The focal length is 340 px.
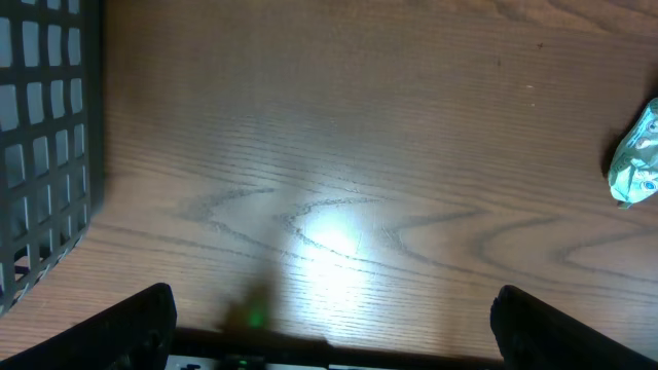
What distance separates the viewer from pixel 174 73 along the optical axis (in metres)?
0.302

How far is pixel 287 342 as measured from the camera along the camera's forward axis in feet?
1.336

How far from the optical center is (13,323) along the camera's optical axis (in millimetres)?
395

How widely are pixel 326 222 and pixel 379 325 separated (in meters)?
0.151

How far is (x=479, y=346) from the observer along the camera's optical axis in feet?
1.354

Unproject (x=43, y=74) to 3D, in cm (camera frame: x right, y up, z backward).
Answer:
(-19.1, 7.4, -21.8)

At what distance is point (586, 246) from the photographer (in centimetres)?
36.6

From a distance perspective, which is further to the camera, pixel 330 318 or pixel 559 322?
pixel 330 318

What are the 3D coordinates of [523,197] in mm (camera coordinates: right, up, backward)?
(199, -13, -345)

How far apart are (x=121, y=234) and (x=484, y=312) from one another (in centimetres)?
42.2

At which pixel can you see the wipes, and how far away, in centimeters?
[637,154], 30.7 centimeters

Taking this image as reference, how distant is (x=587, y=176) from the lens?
1.108 ft

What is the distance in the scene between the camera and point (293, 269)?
0.372m

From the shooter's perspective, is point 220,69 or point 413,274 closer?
point 220,69

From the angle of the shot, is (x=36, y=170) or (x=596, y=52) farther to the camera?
(x=596, y=52)

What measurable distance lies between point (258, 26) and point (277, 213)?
7.01 inches

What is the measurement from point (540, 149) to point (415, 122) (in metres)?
0.129

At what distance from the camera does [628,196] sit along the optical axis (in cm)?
30.6
